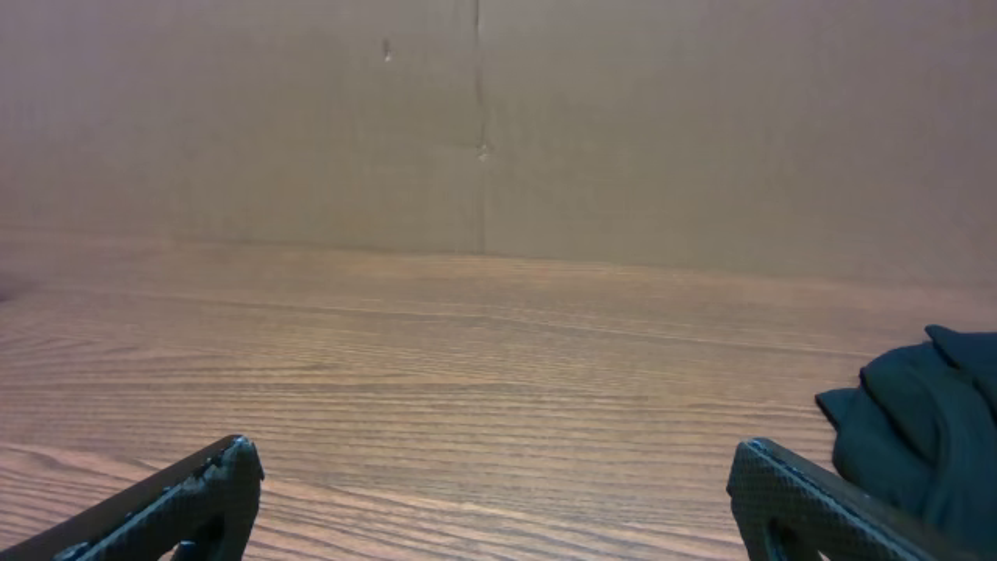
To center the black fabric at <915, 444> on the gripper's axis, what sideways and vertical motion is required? right: 10.4 inches; down: 6.1 inches
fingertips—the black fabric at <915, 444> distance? 13.8 inches
